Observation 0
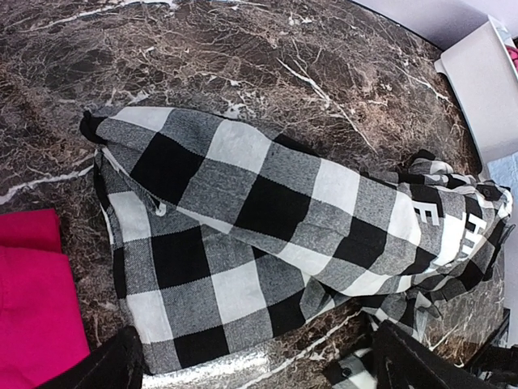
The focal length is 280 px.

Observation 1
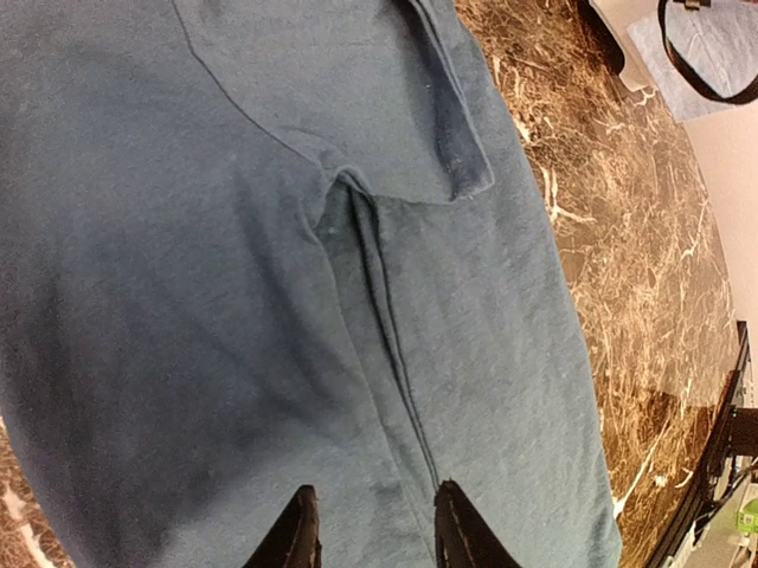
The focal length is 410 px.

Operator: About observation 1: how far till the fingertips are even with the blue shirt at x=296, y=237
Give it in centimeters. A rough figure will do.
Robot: 6cm
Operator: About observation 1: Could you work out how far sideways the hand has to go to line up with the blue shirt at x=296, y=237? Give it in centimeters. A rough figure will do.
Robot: 3cm left
